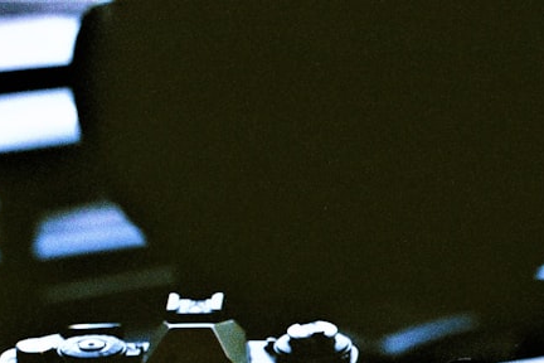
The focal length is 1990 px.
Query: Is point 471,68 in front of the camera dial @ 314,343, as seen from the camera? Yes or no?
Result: No
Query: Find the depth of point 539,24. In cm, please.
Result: ~93.8 centimetres
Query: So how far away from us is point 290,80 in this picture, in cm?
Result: ~97.6 centimetres
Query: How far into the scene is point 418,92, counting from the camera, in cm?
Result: ~97.1 centimetres
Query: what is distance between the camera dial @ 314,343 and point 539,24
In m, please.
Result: ~0.291 metres
